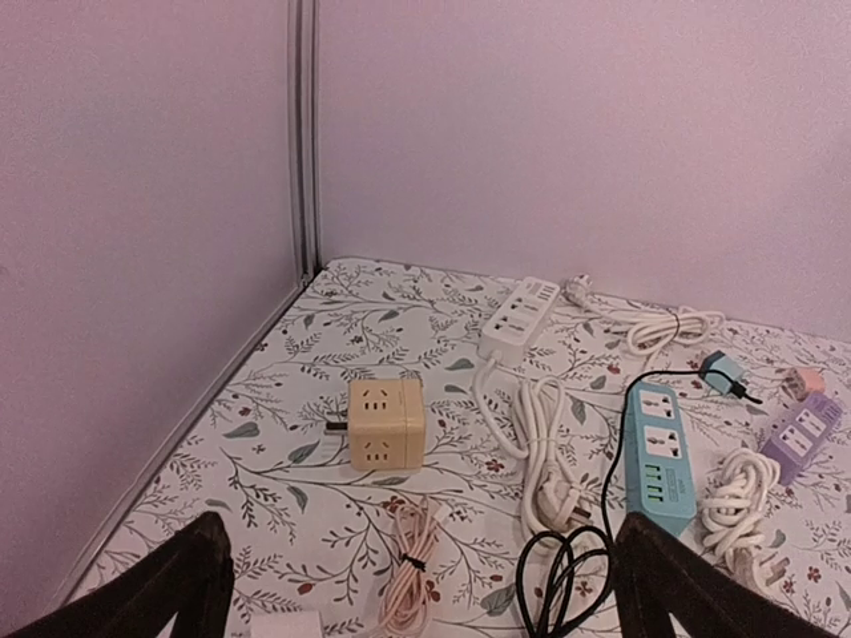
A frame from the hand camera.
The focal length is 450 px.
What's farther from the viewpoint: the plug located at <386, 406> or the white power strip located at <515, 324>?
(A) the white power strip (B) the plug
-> A
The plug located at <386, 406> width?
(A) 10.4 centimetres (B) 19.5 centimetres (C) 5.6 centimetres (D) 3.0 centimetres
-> C
